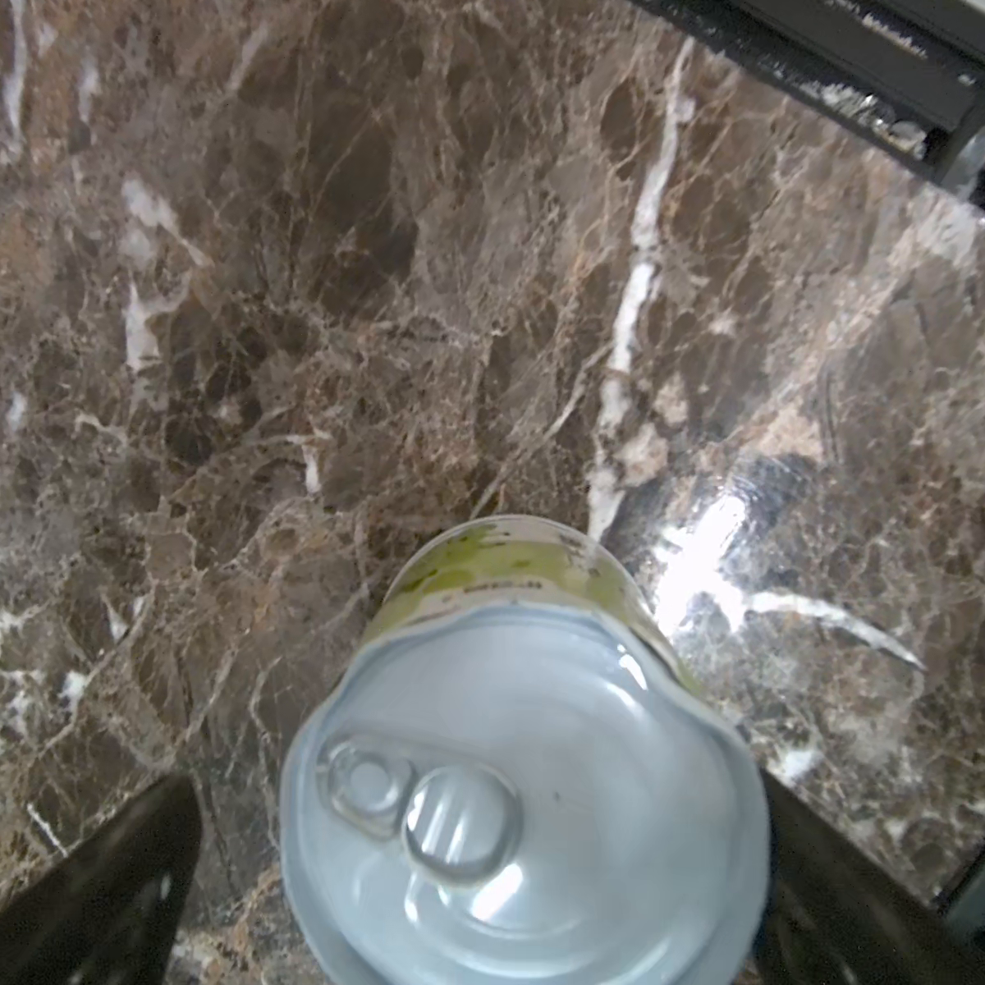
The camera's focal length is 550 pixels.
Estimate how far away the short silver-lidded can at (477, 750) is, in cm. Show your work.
Physical span ≈ 6.5 cm
Opposite edges: (290, 750), (747, 750)
Span in the image = 747 - 290 = 457 px
Depth = focal length · physical span / span in the image = 550 · 6.5 / 457 = 7.8 cm
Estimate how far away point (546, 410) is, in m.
0.137
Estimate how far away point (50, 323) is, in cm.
14.6
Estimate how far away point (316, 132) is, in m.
0.134
